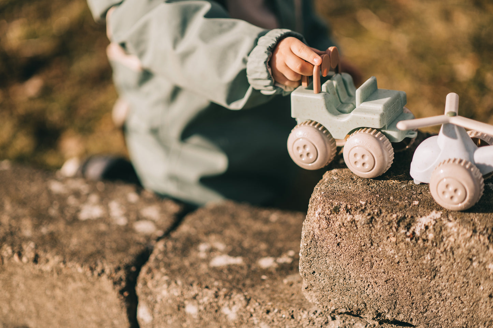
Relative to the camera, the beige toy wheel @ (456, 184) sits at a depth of 0.593 m.
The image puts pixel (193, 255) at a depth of 0.816 m.
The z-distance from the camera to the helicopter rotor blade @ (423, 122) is 0.610 m.
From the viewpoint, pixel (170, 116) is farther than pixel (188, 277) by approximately 0.177 m.
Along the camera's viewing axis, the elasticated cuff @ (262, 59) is 0.677 m out.
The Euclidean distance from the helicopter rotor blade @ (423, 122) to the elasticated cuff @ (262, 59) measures 0.186 m.
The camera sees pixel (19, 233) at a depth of 0.850 m.
